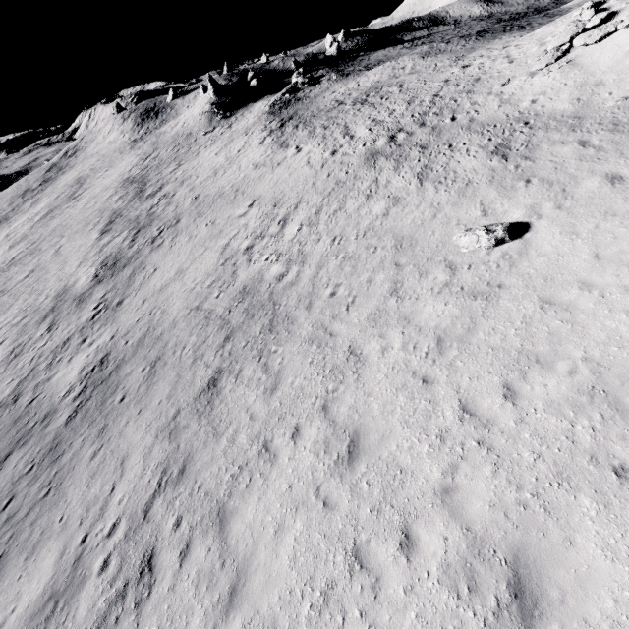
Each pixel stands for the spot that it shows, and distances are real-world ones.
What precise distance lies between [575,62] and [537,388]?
20.0 meters

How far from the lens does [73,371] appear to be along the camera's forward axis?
16.6 metres

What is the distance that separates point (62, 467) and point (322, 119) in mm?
33424

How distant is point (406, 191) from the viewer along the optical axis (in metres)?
16.7

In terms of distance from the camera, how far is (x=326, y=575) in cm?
671

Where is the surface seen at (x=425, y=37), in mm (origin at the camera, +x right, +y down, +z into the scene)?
(24763, -61963, 70438)

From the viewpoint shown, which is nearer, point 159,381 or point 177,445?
point 177,445

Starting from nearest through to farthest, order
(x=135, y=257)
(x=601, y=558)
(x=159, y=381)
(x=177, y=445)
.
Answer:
(x=601, y=558)
(x=177, y=445)
(x=159, y=381)
(x=135, y=257)

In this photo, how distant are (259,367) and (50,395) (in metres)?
11.7

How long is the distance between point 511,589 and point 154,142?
212 ft

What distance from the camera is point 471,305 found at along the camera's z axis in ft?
33.3

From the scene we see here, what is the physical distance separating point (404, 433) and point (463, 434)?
1400mm

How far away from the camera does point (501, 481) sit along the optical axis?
256 inches

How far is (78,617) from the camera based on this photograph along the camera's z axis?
8.15 metres

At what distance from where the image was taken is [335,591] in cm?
645

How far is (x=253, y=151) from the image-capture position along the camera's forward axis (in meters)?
32.1

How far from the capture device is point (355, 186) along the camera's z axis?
19469 millimetres

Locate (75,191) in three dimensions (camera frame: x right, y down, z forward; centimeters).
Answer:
(-3871, -1995, 5088)

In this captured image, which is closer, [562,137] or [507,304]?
[507,304]

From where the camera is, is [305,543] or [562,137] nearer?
[305,543]

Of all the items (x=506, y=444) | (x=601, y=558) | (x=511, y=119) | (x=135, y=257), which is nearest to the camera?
(x=601, y=558)

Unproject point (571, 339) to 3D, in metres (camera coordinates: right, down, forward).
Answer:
(6.51, 0.64, 7.97)

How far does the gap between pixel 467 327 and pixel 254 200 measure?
63.9 ft
